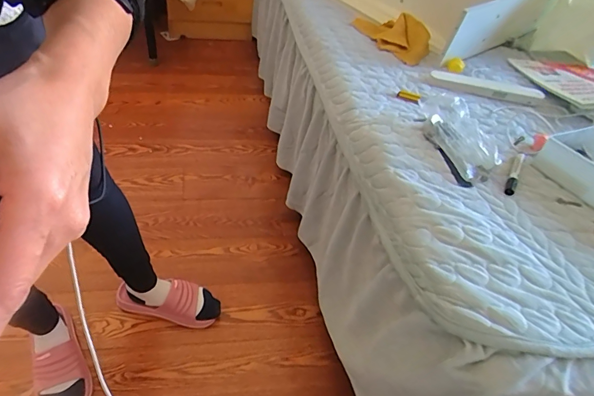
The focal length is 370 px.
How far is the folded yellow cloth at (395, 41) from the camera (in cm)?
104.2
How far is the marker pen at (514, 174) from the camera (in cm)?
66.5
